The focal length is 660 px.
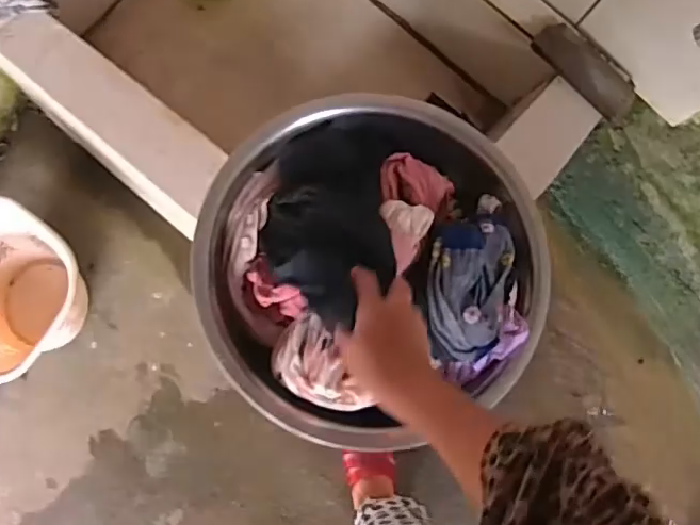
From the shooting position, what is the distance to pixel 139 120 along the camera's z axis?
93.1cm

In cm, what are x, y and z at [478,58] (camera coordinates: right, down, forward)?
(23.1, -36.3, 111.7)

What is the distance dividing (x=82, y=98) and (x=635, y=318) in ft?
3.853

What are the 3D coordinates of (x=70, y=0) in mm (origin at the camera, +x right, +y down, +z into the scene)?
(-476, -464, 1004)

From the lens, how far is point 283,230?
74.2cm

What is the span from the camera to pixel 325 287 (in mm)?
634

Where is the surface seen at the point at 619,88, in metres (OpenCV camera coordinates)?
(0.428, -0.277, 0.950)

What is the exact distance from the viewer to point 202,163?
3.058 ft

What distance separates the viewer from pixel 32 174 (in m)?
1.264

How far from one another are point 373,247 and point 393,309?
0.117 meters

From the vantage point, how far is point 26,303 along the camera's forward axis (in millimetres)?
1199

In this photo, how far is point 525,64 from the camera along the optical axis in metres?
1.088

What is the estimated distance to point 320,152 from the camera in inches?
30.59

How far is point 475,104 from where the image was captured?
119.7 centimetres

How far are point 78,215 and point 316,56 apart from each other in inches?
22.45
